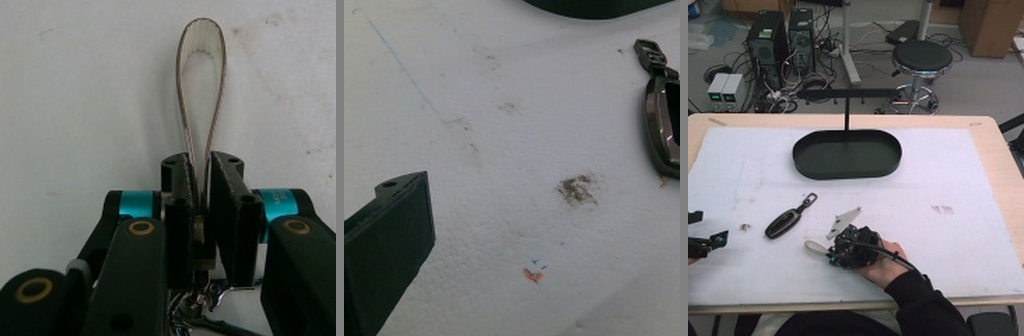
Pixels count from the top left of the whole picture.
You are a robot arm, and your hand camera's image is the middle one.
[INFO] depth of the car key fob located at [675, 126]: 18.6 cm
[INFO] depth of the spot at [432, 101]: 20.2 cm
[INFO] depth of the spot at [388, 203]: 7.4 cm
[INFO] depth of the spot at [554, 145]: 18.7 cm
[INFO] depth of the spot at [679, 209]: 16.5 cm
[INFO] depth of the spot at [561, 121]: 20.1 cm
